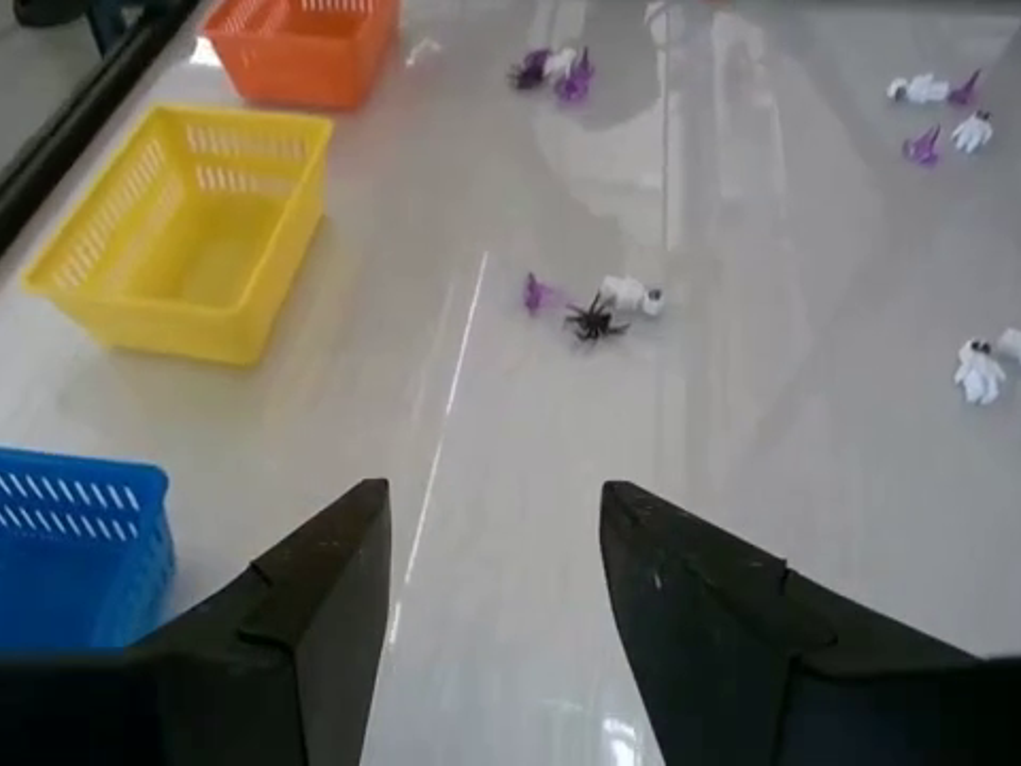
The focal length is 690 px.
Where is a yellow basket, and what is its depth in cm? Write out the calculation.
Position in the image: (166, 264)
Edge pixels: (98, 180), (297, 267)
Size in pixels = √((297 - 98)² + (267 - 180)²) = 217 px
Real size ≈ 11.7 cm
Depth = focal length · real size / size in pixels = 690 · 11.7 / 217 = 37.2 cm
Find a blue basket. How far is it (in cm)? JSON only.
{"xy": [1, 552], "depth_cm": 30.1}
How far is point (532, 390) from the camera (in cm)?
34.6
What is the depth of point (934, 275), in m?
0.380
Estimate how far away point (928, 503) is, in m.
0.303
